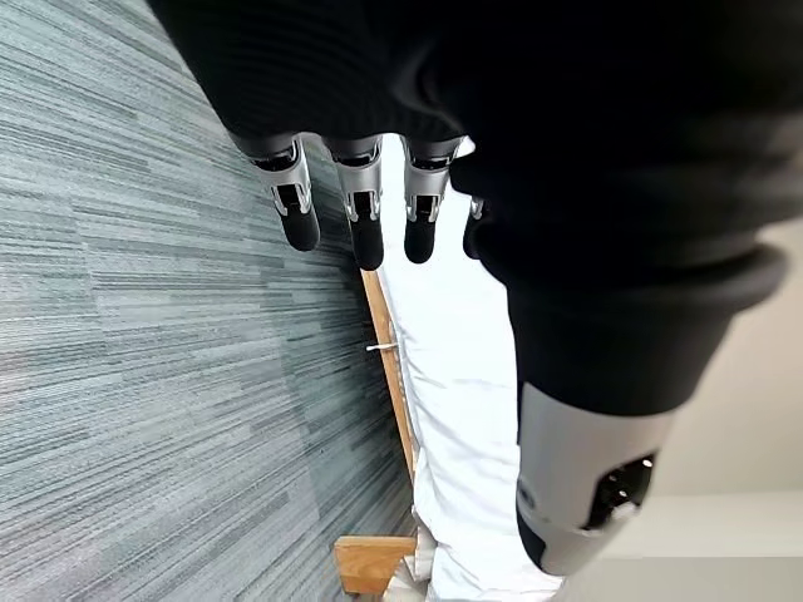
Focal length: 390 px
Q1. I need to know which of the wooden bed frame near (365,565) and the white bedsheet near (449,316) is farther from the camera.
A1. Given the wooden bed frame near (365,565) and the white bedsheet near (449,316), the farther one from the lens is the wooden bed frame.

